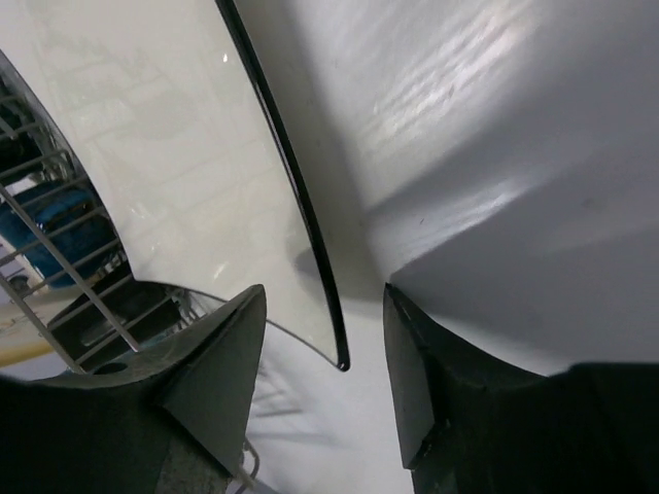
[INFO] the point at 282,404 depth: 338 millimetres
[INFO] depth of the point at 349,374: 215 millimetres
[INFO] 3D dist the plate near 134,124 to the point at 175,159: 32 millimetres
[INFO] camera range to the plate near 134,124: 206 millimetres
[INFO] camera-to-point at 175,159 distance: 200 millimetres
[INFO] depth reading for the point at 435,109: 95 millimetres
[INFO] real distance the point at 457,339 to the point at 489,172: 40 millimetres
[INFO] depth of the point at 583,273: 94 millimetres
